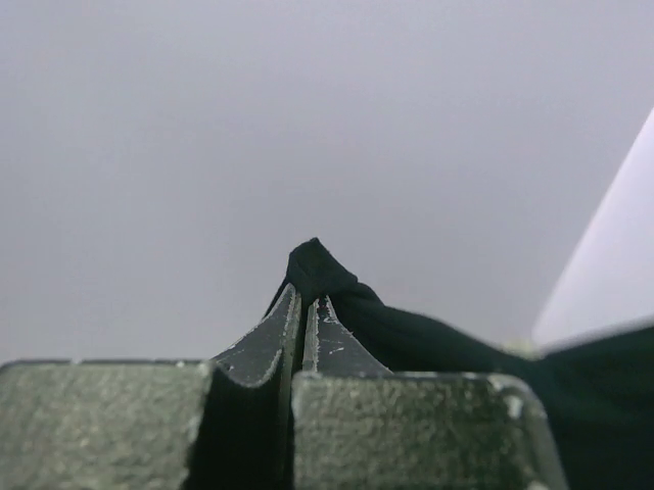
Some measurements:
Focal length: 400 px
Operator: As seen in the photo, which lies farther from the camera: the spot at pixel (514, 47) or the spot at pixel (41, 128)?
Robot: the spot at pixel (514, 47)
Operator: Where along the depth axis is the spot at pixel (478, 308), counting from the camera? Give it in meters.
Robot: 0.862 metres
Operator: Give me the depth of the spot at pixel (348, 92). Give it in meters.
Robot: 0.532 metres
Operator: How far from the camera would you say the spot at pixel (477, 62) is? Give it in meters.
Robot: 0.579 metres
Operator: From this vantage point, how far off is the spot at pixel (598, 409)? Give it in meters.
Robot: 0.356 metres
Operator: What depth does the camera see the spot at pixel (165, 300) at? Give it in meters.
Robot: 0.581 metres
